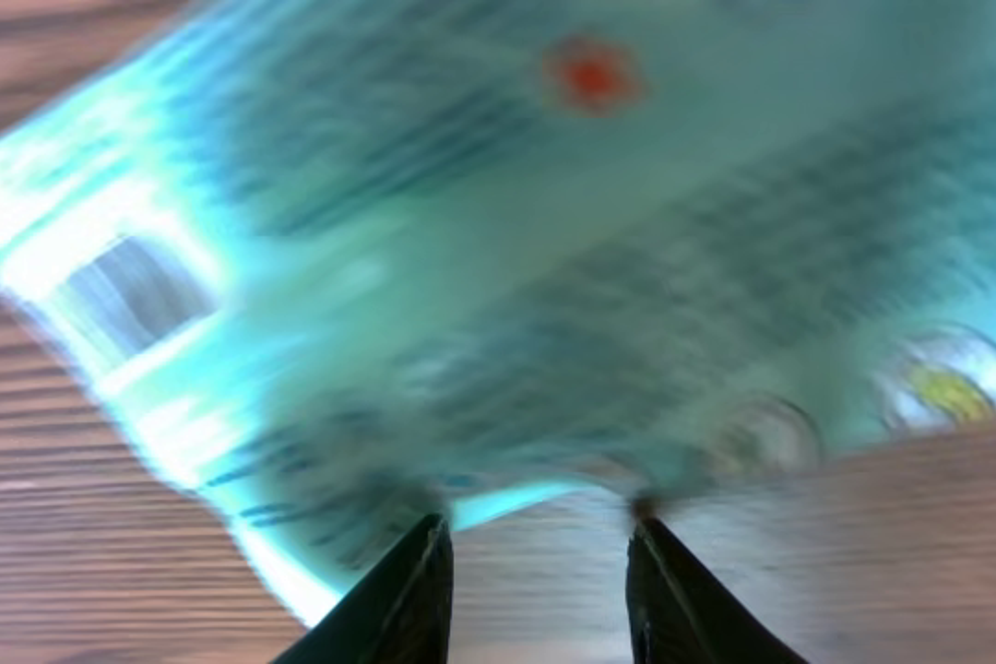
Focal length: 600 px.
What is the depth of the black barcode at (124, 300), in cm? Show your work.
Real size ≈ 1.5 cm
Opposite edges: (94, 259), (155, 344)
Apparent size = √((155 - 94)² + (344 - 259)²) = 105 px
Depth = focal length · real size / apparent size = 600 · 1.5 / 105 = 8.6 cm
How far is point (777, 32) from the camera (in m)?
0.067
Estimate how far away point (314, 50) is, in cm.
7.1
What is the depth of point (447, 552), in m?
0.101
